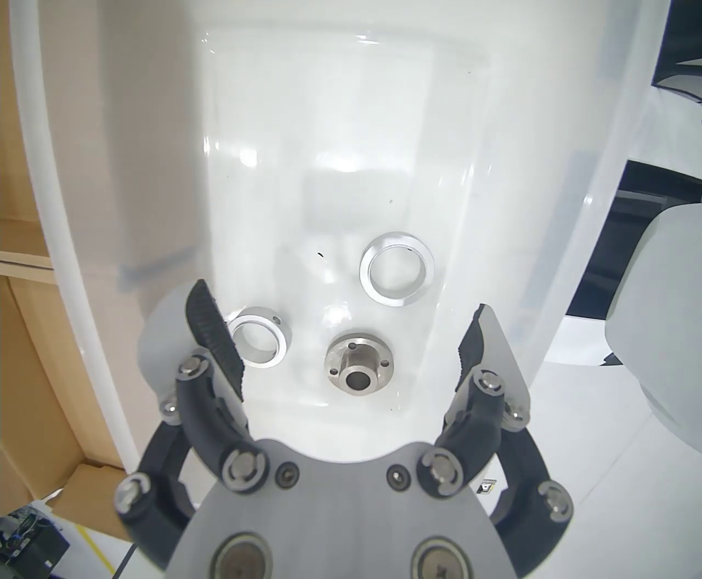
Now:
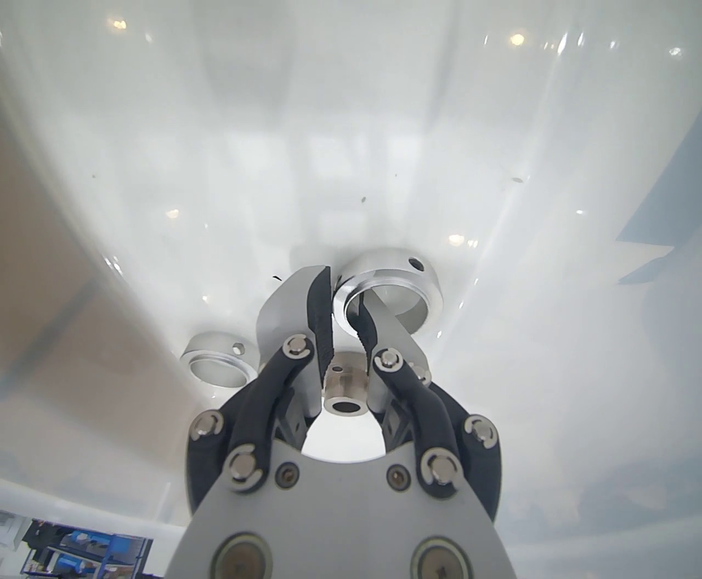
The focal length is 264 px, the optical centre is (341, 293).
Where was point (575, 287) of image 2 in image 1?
[526, 274]
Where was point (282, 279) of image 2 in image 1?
[323, 256]
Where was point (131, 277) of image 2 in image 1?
[219, 250]
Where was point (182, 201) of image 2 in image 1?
[278, 196]
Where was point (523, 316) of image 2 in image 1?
[495, 300]
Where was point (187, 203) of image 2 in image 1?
[281, 198]
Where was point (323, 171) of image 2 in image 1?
[365, 184]
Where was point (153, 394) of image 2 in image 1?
hidden
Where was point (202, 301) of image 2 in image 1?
[263, 274]
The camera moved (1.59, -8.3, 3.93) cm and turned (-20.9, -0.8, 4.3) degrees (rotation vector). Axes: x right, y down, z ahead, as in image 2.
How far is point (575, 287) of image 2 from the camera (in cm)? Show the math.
Same point in image 1: (526, 274)
Lens distortion: too large to triangulate
Depth by eye ≈ 12.1 cm
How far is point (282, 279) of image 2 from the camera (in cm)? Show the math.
Same point in image 1: (323, 256)
Lens distortion: small
With the camera's turn undone = (323, 256) rotated by (20.9, 0.8, -4.3) degrees = (318, 149)
Shift in y = 149 - 279 = -130 px
Pixels from centre = 149 - 293 = -144 px
Depth = (focal length · move down - pixels from centre · move ahead) / shift = (264 · (-8.3) - (-144) · 3.93) / (-130) = (-2191.2 - (-565.92)) / (-130) = -1625.28 / (-130) = 12.5 cm
